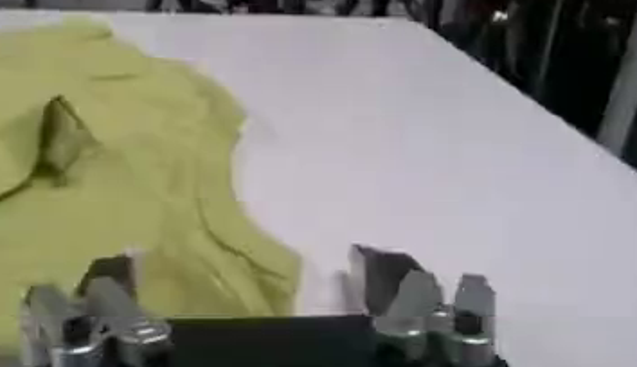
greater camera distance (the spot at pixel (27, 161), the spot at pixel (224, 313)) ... the spot at pixel (27, 161)
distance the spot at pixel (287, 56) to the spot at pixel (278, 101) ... 10 centimetres
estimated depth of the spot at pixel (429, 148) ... 36 centimetres
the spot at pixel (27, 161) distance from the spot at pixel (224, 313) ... 13 centimetres
